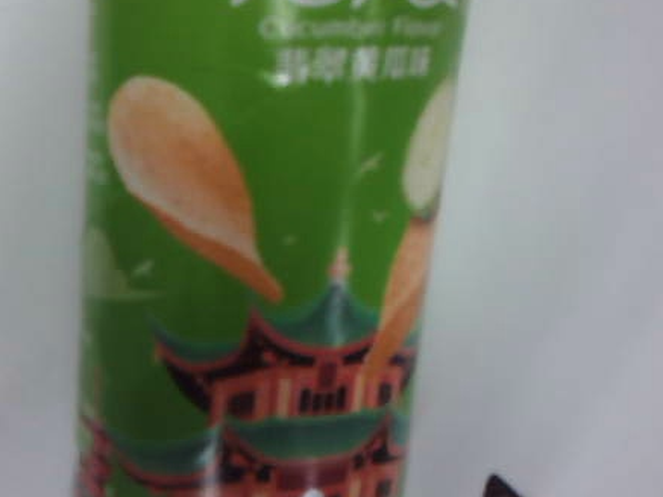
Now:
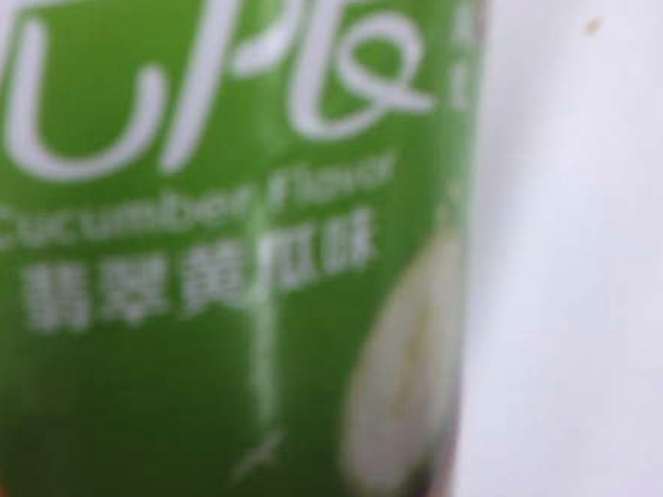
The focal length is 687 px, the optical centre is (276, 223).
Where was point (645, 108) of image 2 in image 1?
out of view
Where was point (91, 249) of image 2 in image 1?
moved
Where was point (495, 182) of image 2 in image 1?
[608, 28]
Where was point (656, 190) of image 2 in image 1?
out of view
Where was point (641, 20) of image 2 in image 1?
out of view
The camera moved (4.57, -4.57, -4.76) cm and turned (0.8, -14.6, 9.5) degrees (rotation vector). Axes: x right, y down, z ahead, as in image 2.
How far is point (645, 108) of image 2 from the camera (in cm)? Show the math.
Same point in image 1: out of view, so can't triangulate
Depth ~ 16.9 cm
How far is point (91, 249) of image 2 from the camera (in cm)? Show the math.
Same point in image 1: it moved, so can't triangulate
Depth ~ 5.4 cm
